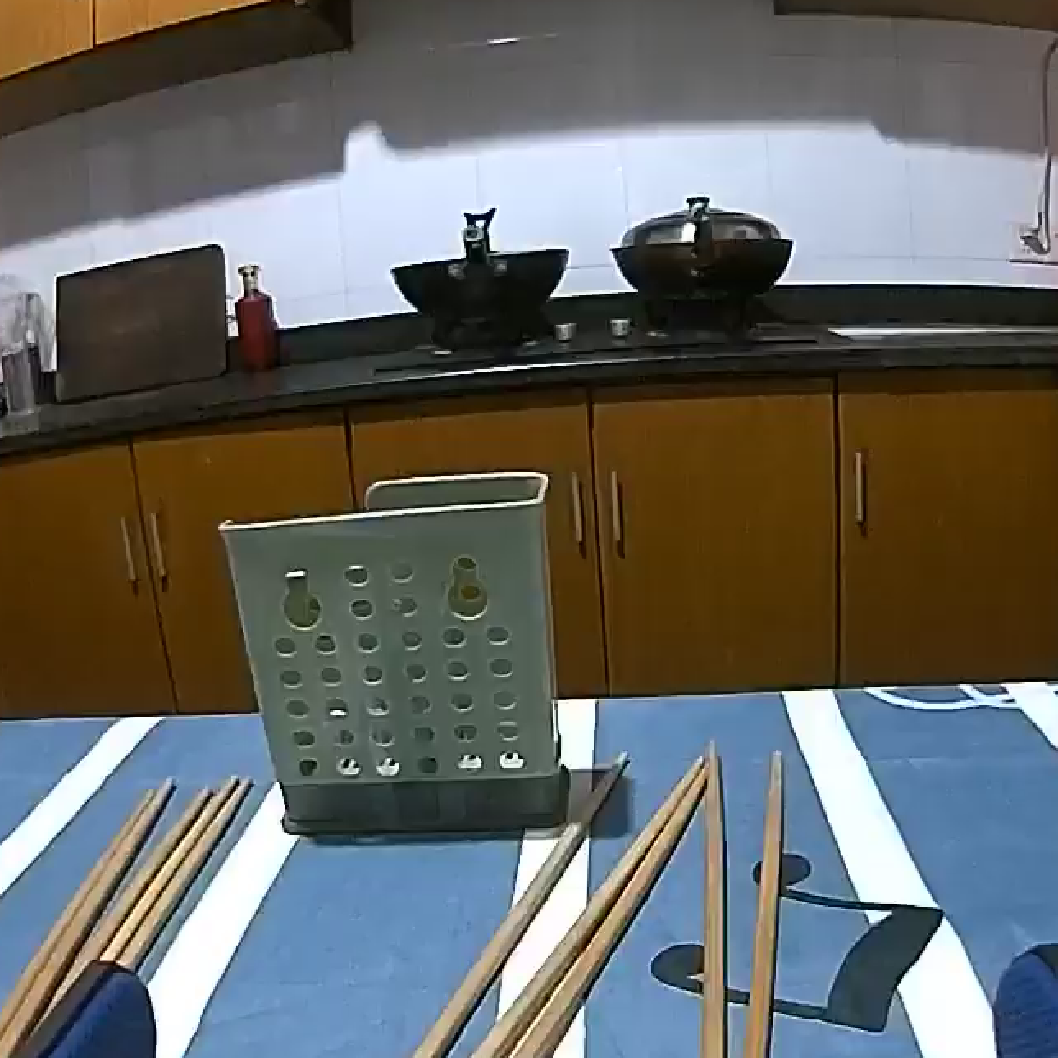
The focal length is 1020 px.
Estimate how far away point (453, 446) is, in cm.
153.5
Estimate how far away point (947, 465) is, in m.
1.502
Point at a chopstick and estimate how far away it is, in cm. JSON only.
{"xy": [428, 1055], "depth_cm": 29.4}
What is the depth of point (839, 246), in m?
1.918
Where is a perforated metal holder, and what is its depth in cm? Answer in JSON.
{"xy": [401, 619], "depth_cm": 40.6}
